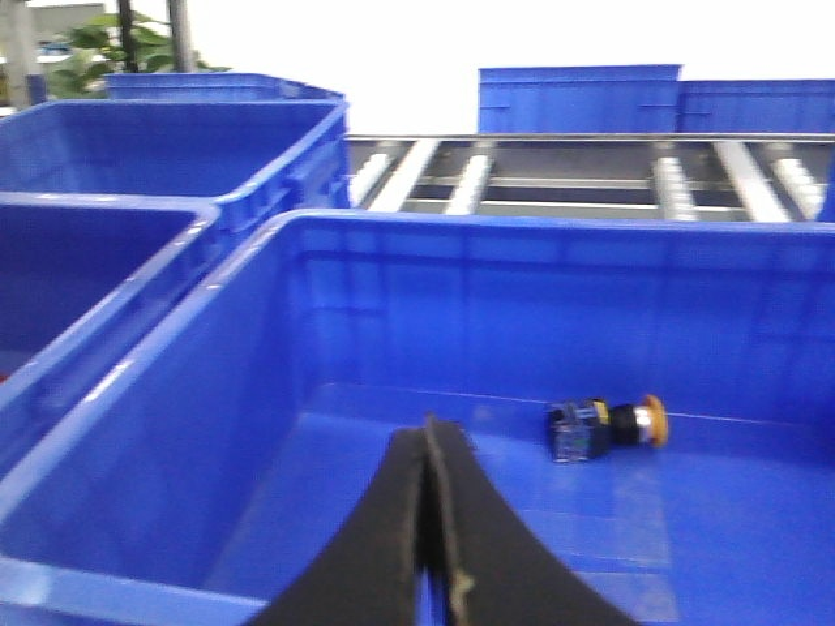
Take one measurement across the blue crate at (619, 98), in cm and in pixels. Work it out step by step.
Actual size ≈ 34.5 cm
Opposite edges: (480, 99), (676, 99)
Size in pixels = 676 - 480 = 196 px
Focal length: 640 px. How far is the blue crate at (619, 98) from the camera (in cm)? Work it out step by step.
Distance = focal length * actual size / size in pixels = 640 * 34.5 / 196 = 112.7 cm
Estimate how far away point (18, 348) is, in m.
0.595
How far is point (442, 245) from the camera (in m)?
0.448
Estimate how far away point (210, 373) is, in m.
0.377
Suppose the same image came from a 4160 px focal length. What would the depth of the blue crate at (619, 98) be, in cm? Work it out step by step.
Distance = focal length * actual size / size in pixels = 4160 * 34.5 / 196 = 732.2 cm
